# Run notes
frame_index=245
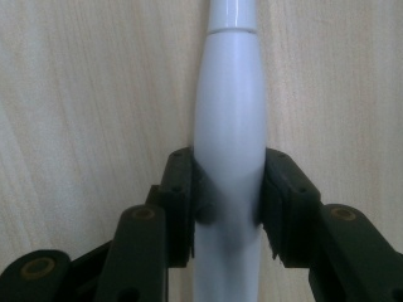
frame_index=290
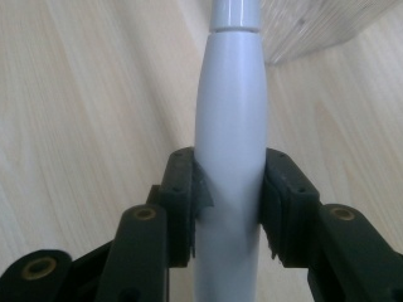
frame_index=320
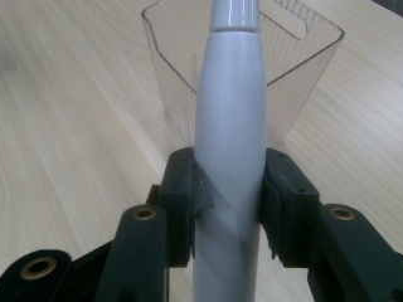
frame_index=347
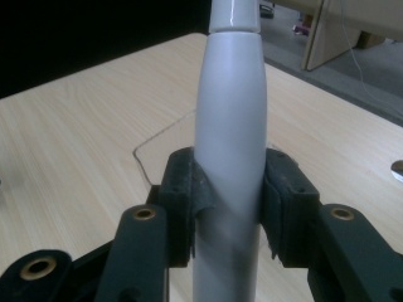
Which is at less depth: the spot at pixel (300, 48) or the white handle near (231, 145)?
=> white handle near (231, 145)
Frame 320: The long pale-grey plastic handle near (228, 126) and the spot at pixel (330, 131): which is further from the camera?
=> spot at pixel (330, 131)
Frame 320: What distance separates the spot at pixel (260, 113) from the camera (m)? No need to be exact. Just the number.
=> 0.09
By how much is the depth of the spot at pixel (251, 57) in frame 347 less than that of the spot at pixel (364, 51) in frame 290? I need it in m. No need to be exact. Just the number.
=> 0.12
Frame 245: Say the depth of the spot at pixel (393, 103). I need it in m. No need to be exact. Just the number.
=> 0.11
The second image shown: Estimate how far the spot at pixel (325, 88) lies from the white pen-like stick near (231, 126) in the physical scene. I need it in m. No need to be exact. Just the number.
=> 0.14
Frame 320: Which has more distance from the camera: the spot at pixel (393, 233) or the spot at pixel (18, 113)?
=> spot at pixel (18, 113)
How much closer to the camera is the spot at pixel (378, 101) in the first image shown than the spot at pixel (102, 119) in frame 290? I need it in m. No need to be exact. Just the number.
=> 0.06
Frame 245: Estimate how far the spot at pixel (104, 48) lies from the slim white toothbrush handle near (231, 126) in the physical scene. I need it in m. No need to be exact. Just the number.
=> 0.05
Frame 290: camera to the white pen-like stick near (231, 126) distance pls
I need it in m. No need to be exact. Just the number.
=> 0.08
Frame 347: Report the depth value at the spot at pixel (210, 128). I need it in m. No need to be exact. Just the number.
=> 0.09
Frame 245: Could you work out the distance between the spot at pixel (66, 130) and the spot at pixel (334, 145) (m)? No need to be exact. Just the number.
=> 0.11
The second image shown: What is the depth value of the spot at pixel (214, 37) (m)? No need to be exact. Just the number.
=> 0.08
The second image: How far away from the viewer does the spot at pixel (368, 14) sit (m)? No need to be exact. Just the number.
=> 0.16
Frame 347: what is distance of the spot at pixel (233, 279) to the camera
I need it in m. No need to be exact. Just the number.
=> 0.09
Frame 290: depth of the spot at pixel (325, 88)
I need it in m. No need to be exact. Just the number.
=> 0.19
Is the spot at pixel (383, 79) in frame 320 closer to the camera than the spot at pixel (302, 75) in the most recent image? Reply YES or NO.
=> YES
